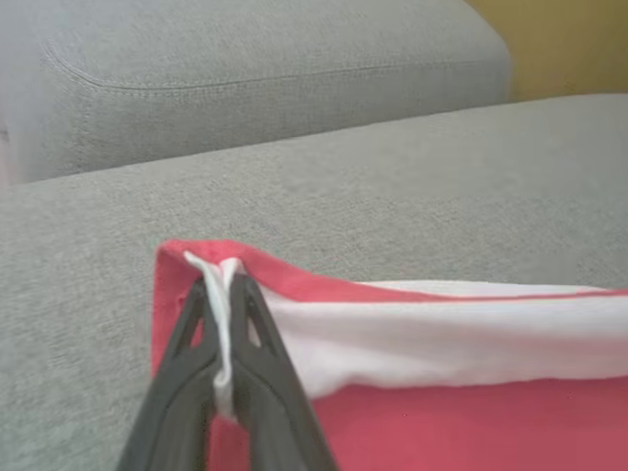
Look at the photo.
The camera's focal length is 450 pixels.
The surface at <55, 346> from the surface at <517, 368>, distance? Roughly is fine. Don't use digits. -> Sixteen centimetres
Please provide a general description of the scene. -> A dark gripper holds a pink and white piece of fabric by one corner. The fabric lies on a grey upholstered surface that resembles a sofa, with a cushioned section behind it. A yellowish area is visible in the upper right corner.
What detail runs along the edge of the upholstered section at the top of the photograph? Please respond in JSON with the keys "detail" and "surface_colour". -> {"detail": "stitched seam", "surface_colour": "grey"}
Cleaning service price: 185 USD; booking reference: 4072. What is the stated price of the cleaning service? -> 185 USD
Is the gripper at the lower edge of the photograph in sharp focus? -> No, the gripper appears soft and somewhat blurred.
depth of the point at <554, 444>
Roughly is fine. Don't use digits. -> Sixteen centimetres
